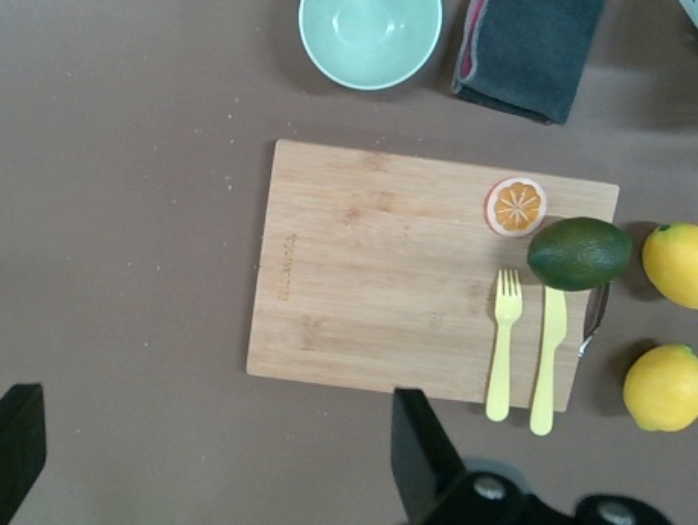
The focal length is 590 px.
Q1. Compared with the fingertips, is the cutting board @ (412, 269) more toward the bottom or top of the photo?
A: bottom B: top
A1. B

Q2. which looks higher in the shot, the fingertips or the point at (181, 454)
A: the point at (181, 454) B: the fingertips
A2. B

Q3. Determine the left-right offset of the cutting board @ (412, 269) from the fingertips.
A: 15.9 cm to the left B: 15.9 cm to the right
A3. B

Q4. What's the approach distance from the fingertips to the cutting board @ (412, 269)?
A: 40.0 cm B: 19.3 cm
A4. A

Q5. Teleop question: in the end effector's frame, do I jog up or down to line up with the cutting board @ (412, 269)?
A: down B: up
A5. A

